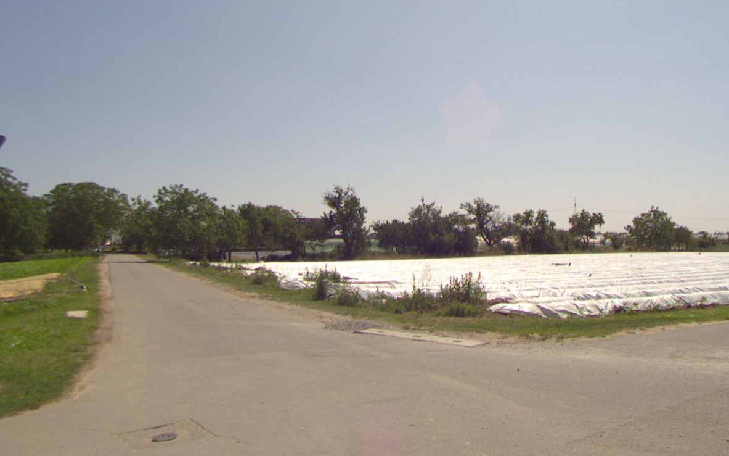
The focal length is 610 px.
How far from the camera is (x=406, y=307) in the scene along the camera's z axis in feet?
50.6

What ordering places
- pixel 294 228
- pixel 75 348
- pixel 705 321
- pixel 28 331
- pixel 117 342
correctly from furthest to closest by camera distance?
1. pixel 294 228
2. pixel 705 321
3. pixel 28 331
4. pixel 117 342
5. pixel 75 348

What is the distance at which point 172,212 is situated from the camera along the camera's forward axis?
67705mm

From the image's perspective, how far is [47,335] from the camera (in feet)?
36.1

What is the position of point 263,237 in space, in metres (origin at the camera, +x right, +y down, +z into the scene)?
(-12.00, 1.16, 73.15)

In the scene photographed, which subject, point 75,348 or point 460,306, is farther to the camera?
point 460,306

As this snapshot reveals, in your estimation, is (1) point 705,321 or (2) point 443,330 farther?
(1) point 705,321

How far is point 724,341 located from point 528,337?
3065 millimetres

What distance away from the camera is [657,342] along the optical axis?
377 inches

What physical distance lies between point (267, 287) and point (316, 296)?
17.3 ft

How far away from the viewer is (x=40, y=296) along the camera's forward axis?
1887 centimetres

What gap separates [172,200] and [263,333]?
5972 centimetres

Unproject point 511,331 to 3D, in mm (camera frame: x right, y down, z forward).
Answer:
(2702, 1833, 11146)

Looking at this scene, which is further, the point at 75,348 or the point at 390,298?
the point at 390,298

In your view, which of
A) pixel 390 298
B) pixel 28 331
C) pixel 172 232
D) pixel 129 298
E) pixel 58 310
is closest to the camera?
pixel 28 331

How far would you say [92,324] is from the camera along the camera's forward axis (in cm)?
1280

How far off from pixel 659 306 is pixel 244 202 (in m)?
60.1

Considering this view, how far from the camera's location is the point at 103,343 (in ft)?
34.4

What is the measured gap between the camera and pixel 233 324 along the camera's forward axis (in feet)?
41.5

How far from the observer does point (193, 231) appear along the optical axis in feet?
214

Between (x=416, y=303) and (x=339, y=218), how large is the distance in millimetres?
63331

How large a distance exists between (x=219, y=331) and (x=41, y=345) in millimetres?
2947

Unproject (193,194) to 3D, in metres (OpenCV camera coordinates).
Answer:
(-18.91, -3.52, 68.36)
